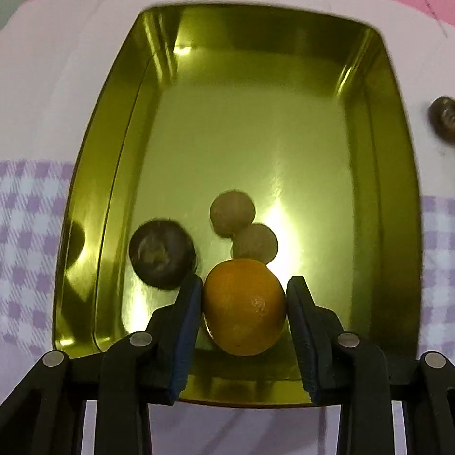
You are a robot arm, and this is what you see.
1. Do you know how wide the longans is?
The real-world width of the longans is close to 0.026 m.
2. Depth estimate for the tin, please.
The camera sees the tin at a depth of 0.162 m.
